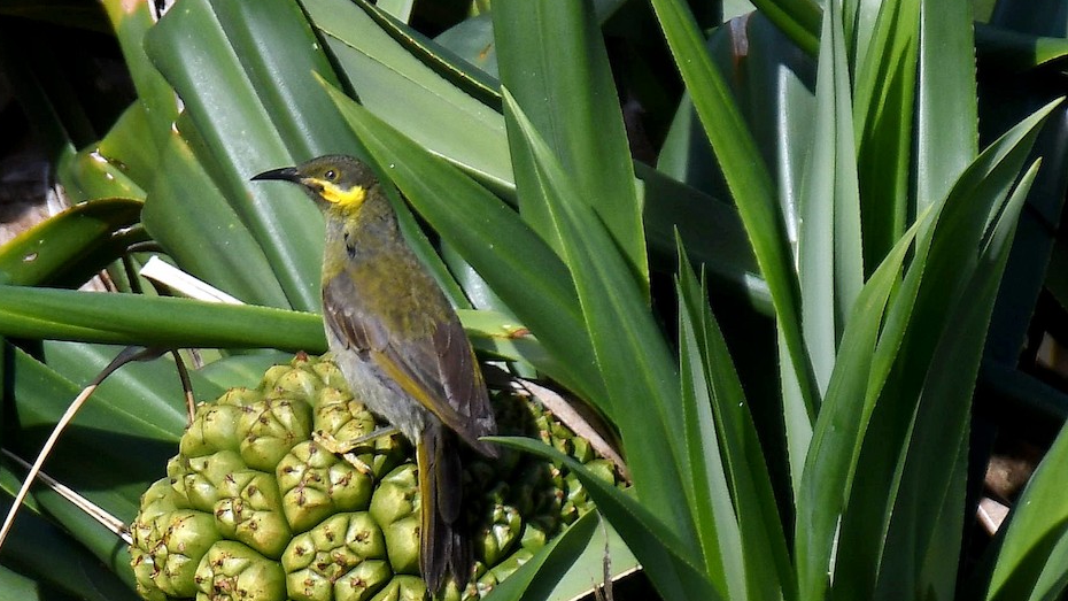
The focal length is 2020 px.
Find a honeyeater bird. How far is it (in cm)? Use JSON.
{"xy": [400, 345], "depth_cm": 73.8}
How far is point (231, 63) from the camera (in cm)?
77.9
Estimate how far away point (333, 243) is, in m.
0.797
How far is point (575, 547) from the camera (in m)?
0.625
